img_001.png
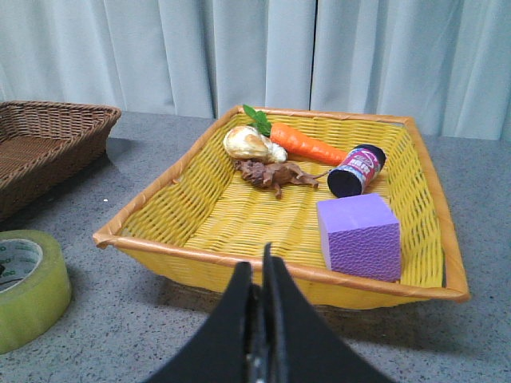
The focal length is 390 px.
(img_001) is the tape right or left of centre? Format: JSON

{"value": "left"}

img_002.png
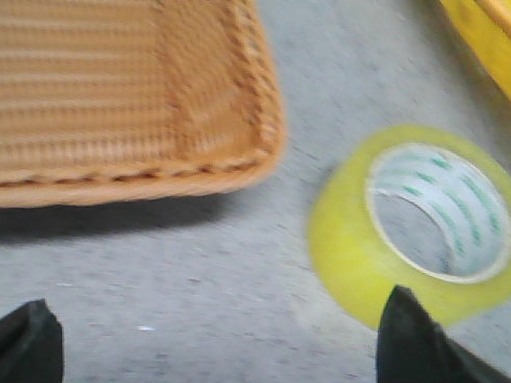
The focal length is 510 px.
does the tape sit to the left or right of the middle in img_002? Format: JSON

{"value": "right"}

